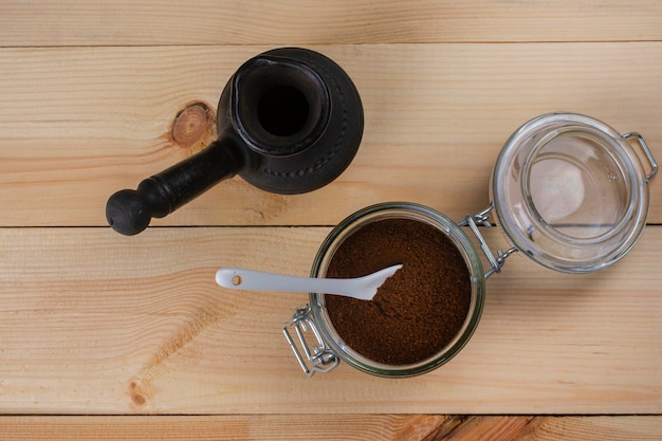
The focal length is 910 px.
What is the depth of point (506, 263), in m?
0.563
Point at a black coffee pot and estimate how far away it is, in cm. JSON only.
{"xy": [260, 136], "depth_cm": 47.3}
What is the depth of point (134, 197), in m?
0.458
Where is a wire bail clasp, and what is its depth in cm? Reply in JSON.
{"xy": [483, 242], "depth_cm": 53.6}
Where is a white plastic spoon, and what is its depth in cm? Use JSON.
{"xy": [305, 283], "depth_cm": 49.9}
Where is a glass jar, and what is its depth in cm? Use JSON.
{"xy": [533, 205], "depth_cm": 52.5}
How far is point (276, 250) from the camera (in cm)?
56.8
